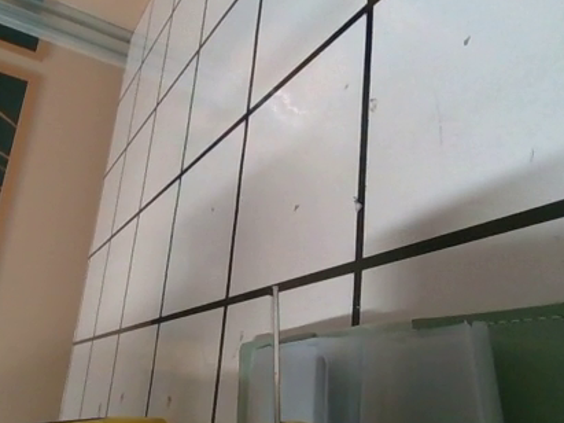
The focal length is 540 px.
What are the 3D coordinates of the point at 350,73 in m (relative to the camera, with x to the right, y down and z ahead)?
(0.025, -0.051, 0.208)

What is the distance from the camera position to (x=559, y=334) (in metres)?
0.109

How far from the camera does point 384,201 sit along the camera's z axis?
17.0cm

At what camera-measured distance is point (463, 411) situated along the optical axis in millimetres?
109

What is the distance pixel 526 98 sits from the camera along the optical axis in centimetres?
13.3

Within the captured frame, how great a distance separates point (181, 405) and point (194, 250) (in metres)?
0.088

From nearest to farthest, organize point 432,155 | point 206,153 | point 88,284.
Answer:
point 432,155
point 206,153
point 88,284

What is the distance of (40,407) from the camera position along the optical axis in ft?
1.980

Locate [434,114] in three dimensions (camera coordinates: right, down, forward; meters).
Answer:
(0.044, -0.028, 0.161)

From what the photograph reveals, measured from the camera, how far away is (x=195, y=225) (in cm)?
32.1

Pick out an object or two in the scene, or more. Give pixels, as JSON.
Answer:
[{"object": "clear sleeves", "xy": [404, 389]}]

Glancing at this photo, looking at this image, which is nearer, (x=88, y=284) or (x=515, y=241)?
(x=515, y=241)

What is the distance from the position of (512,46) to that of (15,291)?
63.2 centimetres

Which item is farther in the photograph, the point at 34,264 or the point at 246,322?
the point at 34,264

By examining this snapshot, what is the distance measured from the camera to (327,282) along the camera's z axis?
18.6 centimetres

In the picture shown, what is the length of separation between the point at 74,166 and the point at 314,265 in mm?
588

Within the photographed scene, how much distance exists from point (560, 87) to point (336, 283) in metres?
0.088

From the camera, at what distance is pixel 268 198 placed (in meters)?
0.243
